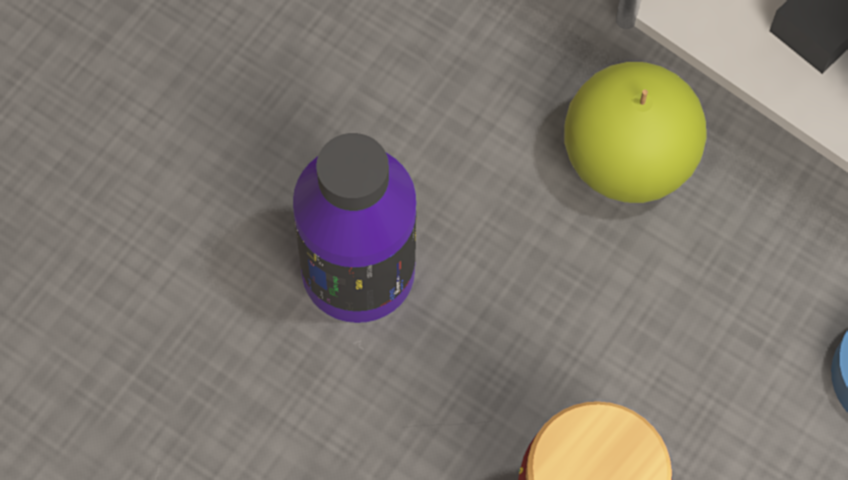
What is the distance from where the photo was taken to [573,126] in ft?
2.91

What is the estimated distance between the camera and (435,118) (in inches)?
36.88

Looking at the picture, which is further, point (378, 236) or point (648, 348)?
point (648, 348)

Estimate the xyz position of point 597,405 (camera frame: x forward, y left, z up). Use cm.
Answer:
(78.1, -7.0, -6.7)

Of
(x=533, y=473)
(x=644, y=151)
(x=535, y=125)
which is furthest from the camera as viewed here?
(x=535, y=125)

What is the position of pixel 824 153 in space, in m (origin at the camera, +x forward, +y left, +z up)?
(0.929, -0.193, 0.042)

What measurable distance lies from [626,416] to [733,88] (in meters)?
0.23

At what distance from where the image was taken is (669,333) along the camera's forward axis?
89.4cm

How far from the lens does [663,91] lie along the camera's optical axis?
87.7 centimetres

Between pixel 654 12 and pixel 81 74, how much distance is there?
28.3 centimetres

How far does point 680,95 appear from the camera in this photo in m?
0.88

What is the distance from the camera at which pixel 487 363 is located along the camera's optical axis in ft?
2.91

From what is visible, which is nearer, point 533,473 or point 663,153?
point 533,473

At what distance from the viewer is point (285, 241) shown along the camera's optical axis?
910 mm

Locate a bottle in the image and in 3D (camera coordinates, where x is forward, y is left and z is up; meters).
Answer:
(356,229), at (0.813, 0.028, 0.004)

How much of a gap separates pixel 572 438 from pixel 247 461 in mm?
168

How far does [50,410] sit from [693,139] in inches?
12.50

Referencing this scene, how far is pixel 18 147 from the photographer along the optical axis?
928 millimetres
